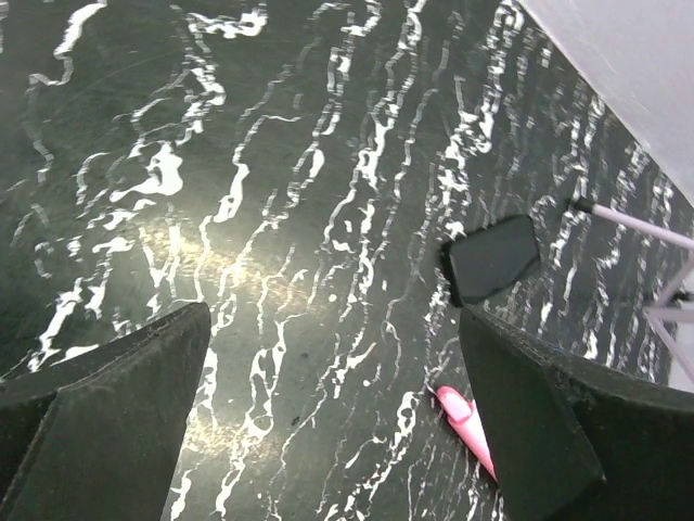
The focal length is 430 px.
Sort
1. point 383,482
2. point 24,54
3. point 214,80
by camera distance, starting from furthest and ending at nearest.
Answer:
point 383,482
point 214,80
point 24,54

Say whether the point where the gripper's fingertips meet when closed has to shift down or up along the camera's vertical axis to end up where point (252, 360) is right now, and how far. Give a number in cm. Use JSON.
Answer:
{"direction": "down", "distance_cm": 6.1}

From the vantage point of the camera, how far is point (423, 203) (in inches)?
17.60

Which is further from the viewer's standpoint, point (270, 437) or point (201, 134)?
point (270, 437)

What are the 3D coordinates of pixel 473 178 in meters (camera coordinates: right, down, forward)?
(0.154, -0.098, 0.487)

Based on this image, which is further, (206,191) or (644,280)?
(644,280)

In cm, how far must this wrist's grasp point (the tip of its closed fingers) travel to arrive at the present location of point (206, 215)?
21.6

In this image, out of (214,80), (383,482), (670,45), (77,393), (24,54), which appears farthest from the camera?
(670,45)

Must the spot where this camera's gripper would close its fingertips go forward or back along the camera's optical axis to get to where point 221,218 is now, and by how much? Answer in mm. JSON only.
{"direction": "forward", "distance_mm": 188}

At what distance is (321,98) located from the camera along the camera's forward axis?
386mm

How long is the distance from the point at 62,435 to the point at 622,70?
74.1 cm

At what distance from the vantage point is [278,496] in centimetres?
35.9

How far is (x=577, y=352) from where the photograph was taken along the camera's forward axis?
1.938 ft

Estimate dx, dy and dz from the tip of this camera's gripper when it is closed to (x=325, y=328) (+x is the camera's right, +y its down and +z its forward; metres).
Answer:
(-0.010, 0.040, 0.235)

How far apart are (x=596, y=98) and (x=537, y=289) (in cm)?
32.0

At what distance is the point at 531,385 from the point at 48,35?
13.77 inches

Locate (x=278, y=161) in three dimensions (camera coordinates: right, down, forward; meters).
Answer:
(-0.052, -0.088, 0.363)

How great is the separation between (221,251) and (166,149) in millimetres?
86

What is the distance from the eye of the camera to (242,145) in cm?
34.7

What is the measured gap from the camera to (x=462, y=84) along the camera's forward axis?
1.578 feet

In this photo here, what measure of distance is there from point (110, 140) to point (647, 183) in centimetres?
79.6

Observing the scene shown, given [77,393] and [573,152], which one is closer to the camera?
[77,393]

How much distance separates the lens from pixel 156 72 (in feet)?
1.029

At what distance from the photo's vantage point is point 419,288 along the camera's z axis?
442mm

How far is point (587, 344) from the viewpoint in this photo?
1.981ft

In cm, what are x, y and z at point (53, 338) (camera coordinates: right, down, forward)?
(-18.9, 4.9, 27.8)

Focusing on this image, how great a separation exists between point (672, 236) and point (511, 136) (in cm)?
23.7
